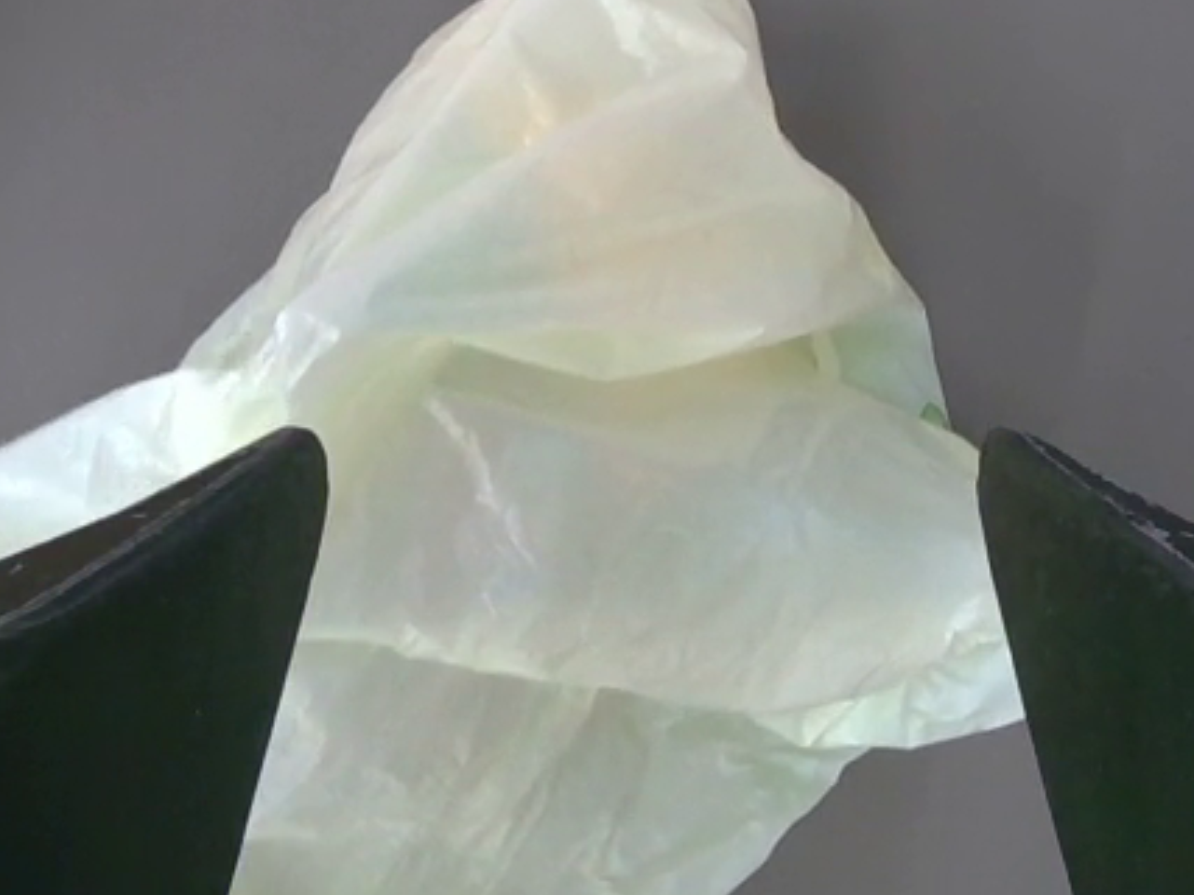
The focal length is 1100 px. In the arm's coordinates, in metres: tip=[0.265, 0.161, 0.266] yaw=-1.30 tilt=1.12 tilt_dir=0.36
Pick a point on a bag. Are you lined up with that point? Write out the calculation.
Bag: at (594, 236)
Where the gripper would land if it went straight down: (744, 505)
Offset right in the image ≈ -0.028 m
Offset up in the image ≈ 0.057 m
Image right, in the arm's axes = (cos(yaw), sin(yaw)) = (cos(-1.30), sin(-1.30)) = (0.267, -0.964)
Image up, in the arm's axes = (-sin(yaw), cos(yaw)) = (0.964, 0.267)
Move = offset right × image right + offset up × image up = -0.028 × (0.267, -0.964) + 0.057 × (0.964, 0.267) = (0.047, 0.042) m
New position = tip + move = (0.265, 0.161) + (0.047, 0.042) = (0.312, 0.203) m
Length of the move = √(0.047² + 0.042²) = 0.063 m
Lined up (within 0.02 m)? 0.063 ≥ 0.02, so no
